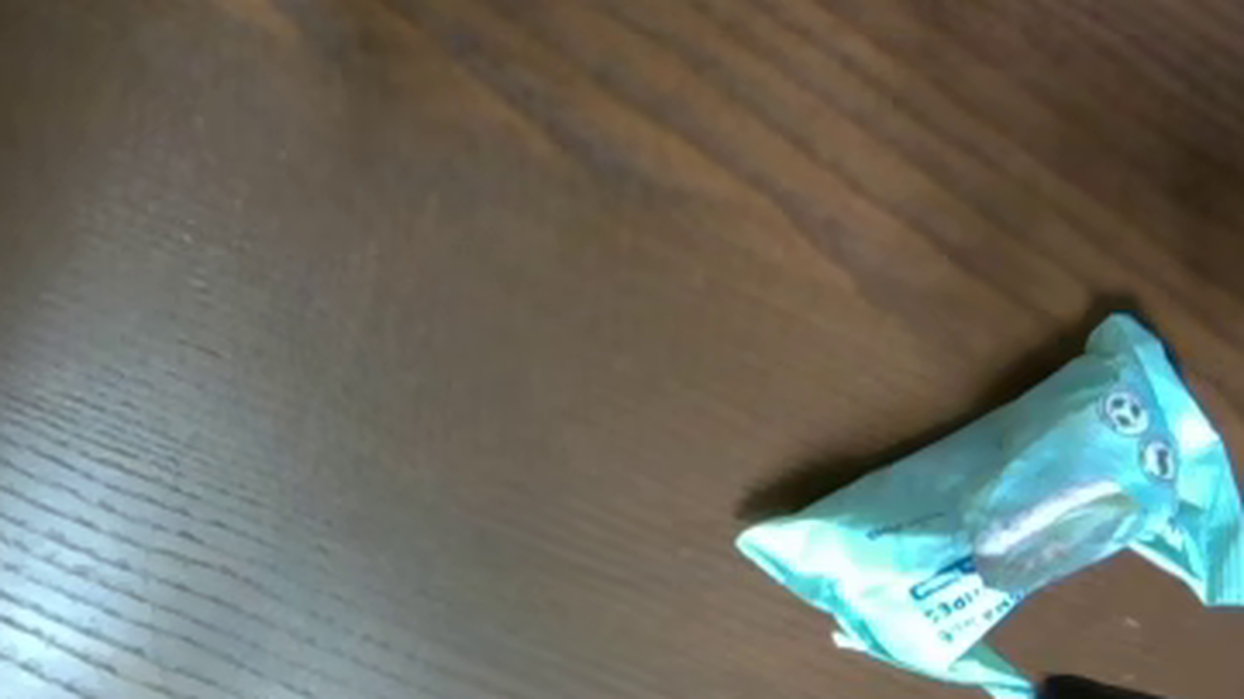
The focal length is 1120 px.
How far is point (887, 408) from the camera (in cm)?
31.3
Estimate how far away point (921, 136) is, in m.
0.299
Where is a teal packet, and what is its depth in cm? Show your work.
Location: (1083, 473)
Edges: (855, 649), (1218, 436)
Apparent size = sqrt((1218 - 855)^2 + (649 - 436)^2) = 421 px
Actual size: about 11.0 cm
Depth = focal length * actual size / apparent size = 1120 * 11.0 / 421 = 29.3 cm
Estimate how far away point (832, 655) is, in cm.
32.7
